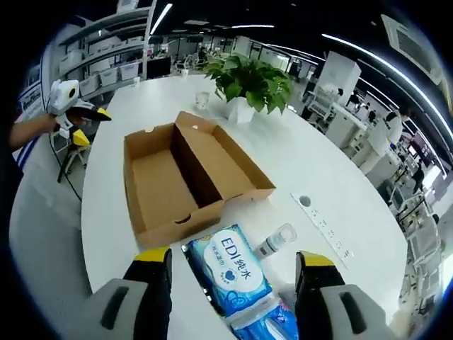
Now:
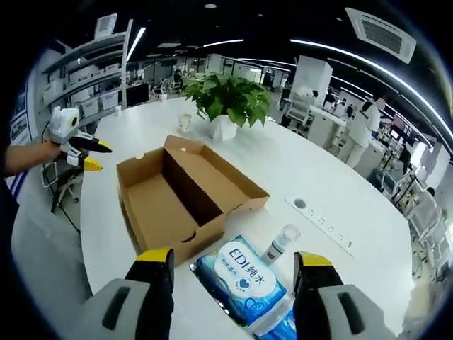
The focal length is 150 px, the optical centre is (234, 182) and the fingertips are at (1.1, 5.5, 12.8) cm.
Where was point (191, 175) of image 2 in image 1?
[197, 155]
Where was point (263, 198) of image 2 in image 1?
[268, 190]
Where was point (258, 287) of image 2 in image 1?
[243, 282]
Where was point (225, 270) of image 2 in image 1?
[213, 259]
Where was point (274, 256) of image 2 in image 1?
[267, 252]
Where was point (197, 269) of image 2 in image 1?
[187, 251]
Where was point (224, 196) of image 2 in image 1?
[228, 182]
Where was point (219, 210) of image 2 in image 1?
[219, 195]
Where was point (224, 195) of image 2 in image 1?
[228, 180]
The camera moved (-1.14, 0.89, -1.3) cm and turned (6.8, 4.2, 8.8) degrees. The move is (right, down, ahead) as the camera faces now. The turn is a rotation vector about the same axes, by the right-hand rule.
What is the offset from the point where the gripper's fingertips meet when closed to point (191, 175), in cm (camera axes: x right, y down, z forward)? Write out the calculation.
Match in image 1: (197, 155)
Lens distortion: small
With the camera's turn undone = (197, 155) rotated by (-6.8, -4.2, -8.8) degrees = (183, 179)
Disparity in x = 183 − 191 = -8 px, too small to triangulate
Depth by eye ≈ 32.5 cm
Right of the camera ≈ -9.5 cm
Down from the camera ≈ -1.5 cm
Offset = (right, down, depth) − fingertips = (-9.5, -1.5, 32.5) − (1.1, 5.5, 12.8) = (-10.6, -7.0, 19.7) cm
Between the fingers? no
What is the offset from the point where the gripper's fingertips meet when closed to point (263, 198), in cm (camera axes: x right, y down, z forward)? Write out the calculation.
Match in image 1: (268, 190)
Lens distortion: small
With the camera's turn undone = (268, 190) rotated by (-6.8, -4.2, -8.8) degrees = (259, 203)
Disparity in y = 203 − 198 = 5 px, too small to triangulate
Depth by eye ≈ 33.7 cm
Right of the camera ≈ 6.7 cm
Down from the camera ≈ 3.9 cm
Offset = (right, down, depth) − fingertips = (6.7, 3.9, 33.7) − (1.1, 5.5, 12.8) = (5.6, -1.6, 20.9) cm
Between the fingers? no
